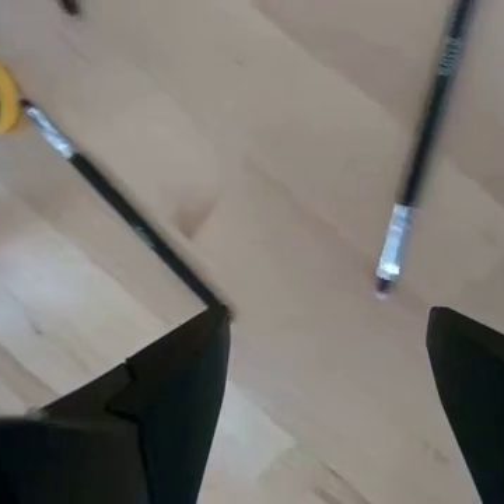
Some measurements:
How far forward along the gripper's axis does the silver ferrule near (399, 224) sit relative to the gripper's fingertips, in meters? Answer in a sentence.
In the gripper's forward direction, the gap from the tips to the silver ferrule near (399, 224) measures 0.071 m.
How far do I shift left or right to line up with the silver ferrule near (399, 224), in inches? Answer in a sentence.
The lateral shift required before the jaws line up with the silver ferrule near (399, 224) is 1.2 in to the right.
